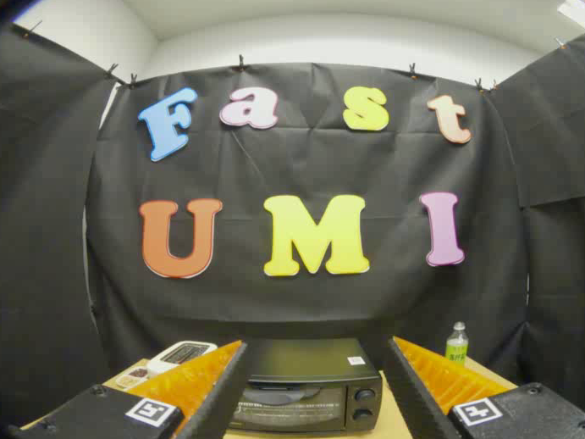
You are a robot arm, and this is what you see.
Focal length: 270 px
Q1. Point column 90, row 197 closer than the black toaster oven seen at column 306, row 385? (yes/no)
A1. No

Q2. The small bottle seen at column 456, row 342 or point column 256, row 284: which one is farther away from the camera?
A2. Point column 256, row 284

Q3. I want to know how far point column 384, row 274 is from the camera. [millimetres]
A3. About 869mm

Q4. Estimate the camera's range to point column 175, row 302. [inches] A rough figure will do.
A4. About 33in

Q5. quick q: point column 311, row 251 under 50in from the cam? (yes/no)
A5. Yes

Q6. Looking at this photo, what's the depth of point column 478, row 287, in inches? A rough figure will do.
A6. About 33in

